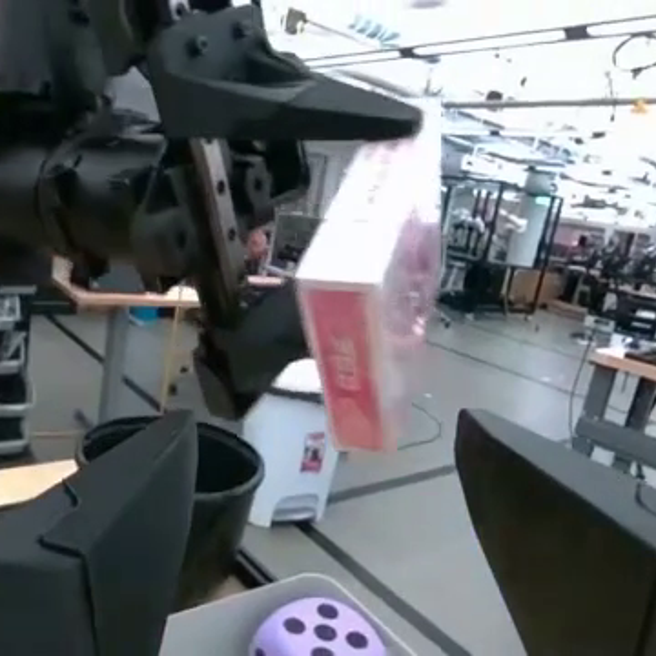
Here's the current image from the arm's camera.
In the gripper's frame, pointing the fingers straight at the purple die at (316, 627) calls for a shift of 2.4 cm to the right and 30.2 cm down.
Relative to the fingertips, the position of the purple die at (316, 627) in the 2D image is lower.
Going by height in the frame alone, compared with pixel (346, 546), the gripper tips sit higher.
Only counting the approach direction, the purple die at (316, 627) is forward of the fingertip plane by 23.2 cm.
